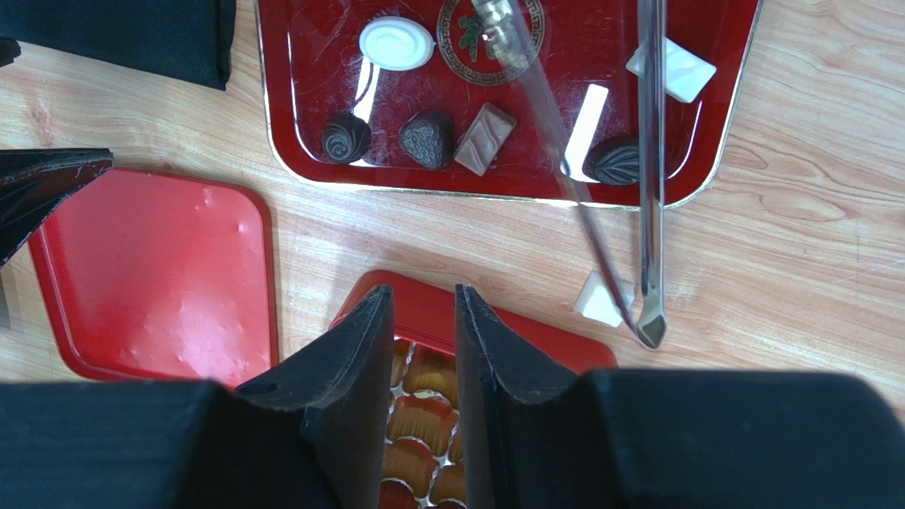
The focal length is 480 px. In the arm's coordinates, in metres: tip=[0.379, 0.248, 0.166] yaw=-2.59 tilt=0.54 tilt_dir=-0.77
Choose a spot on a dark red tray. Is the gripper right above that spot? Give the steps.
Dark red tray: pixel (315, 8)
Going straight down, the gripper lands at: (458, 191)
Gap right in the picture ≈ -0.081 m
Gap up in the picture ≈ 0.096 m
Picture right, in the arm's axes = (cos(yaw), sin(yaw)) = (cos(-2.59), sin(-2.59)) = (-0.852, -0.524)
Picture up, in the arm's axes = (-sin(yaw), cos(yaw)) = (0.524, -0.852)
Move = gap right · picture right + gap up · picture up = -0.081 · (-0.852, -0.524) + 0.096 · (0.524, -0.852) = (0.119, -0.039) m
New position = tip + move = (0.379, 0.248) + (0.119, -0.039) = (0.498, 0.209) m
Length of the move = √(0.119² + (-0.039)²) = 0.125 m
Lined up (within 0.02 m)? 0.125 ≥ 0.02, so no
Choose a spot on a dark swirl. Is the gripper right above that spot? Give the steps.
Dark swirl: pixel (345, 140)
Going straight down, the gripper lands at: (458, 191)
Gap right in the picture ≈ -0.064 m
Gap up in the picture ≈ 0.028 m
Picture right, in the arm's axes = (cos(yaw), sin(yaw)) = (cos(-2.59), sin(-2.59)) = (-0.852, -0.524)
Picture up, in the arm's axes = (-sin(yaw), cos(yaw)) = (0.524, -0.852)
Move = gap right · picture right + gap up · picture up = -0.064 · (-0.852, -0.524) + 0.028 · (0.524, -0.852) = (0.069, 0.010) m
New position = tip + move = (0.379, 0.248) + (0.069, 0.010) = (0.448, 0.258) m
Length of the move = √(0.069² + 0.010²) = 0.070 m
Lined up (within 0.02 m)? 0.070 ≥ 0.02, so no
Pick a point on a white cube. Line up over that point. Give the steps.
White cube: pixel (692, 71)
Going straight down, the gripper lands at: (458, 191)
Gap right in the picture ≈ 0.110 m
Gap up in the picture ≈ 0.063 m
Picture right, in the arm's axes = (cos(yaw), sin(yaw)) = (cos(-2.59), sin(-2.59)) = (-0.852, -0.524)
Picture up, in the arm's axes = (-sin(yaw), cos(yaw)) = (0.524, -0.852)
Move = gap right · picture right + gap up · picture up = 0.110 · (-0.852, -0.524) + 0.063 · (0.524, -0.852) = (-0.061, -0.111) m
New position = tip + move = (0.379, 0.248) + (-0.061, -0.111) = (0.318, 0.137) m
Length of the move = √((-0.061)² + (-0.111)²) = 0.127 m
Lined up before moving (within 0.02 m)? 0.127 ≥ 0.02, so no
